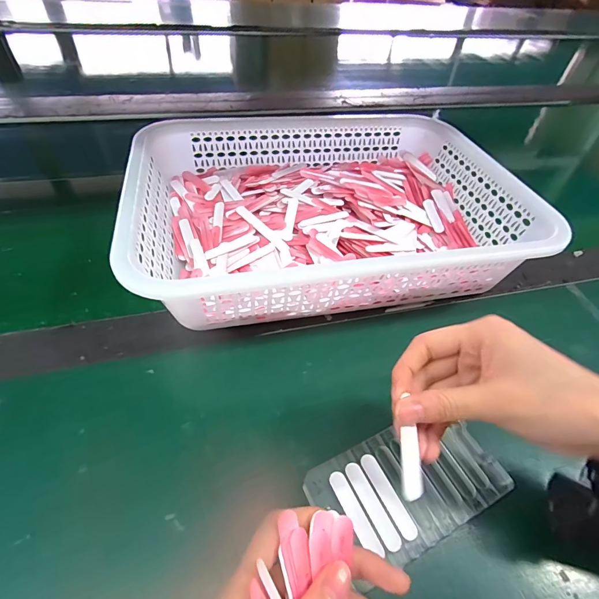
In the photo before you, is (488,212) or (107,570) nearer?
(107,570)

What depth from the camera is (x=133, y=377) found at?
0.891 ft

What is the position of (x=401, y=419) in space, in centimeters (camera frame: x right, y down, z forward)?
(5.2, 6.1, 18.2)

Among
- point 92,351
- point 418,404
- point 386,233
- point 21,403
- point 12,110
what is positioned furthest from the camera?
point 12,110

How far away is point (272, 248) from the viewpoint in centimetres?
34.1

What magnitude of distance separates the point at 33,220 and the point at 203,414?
29.8 centimetres

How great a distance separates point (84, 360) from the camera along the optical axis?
276 mm

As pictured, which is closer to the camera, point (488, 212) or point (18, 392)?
point (18, 392)

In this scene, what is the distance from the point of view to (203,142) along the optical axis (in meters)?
0.399

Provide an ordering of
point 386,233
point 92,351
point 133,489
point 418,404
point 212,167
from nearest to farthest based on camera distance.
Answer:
point 418,404 < point 133,489 < point 92,351 < point 386,233 < point 212,167

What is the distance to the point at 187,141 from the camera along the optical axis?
1.290 feet

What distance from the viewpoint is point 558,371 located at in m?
0.173

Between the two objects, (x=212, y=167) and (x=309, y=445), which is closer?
(x=309, y=445)

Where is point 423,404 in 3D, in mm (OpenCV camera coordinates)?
(64, 54, 184)

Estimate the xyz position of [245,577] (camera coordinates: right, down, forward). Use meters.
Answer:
(-0.023, 0.118, 0.152)

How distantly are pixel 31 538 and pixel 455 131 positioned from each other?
51.6 centimetres

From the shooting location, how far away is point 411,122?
43.7 cm

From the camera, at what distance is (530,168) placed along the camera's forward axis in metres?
1.483

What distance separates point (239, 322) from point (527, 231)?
27.0 centimetres

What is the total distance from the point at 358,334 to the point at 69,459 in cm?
22.7

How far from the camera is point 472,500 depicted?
22.3 cm

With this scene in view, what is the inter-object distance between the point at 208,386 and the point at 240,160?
0.896ft

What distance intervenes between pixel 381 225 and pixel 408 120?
0.165m
